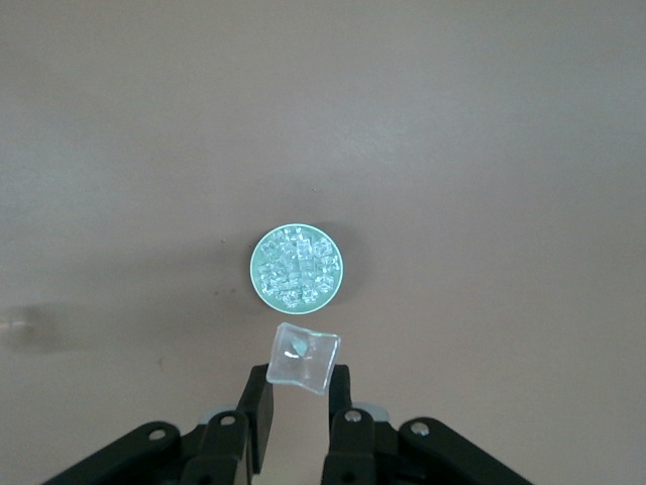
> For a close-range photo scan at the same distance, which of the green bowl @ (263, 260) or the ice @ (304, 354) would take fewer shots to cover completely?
the ice
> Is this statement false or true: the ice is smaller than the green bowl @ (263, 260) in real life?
true
